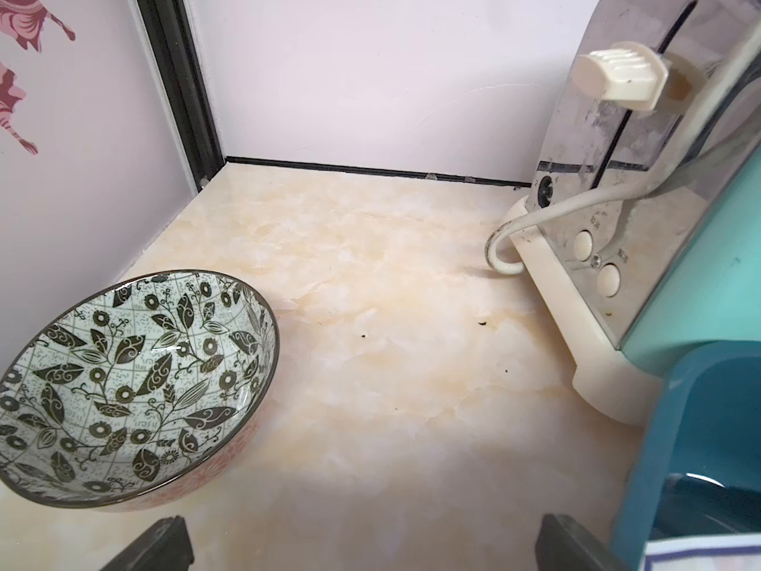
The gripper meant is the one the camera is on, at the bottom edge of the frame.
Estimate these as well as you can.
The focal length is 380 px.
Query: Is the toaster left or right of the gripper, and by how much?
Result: 128 millimetres right.
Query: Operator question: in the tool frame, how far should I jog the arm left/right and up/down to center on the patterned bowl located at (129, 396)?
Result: 122 millimetres left, 35 millimetres down.
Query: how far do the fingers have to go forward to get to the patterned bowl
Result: Approximately 102 millimetres.
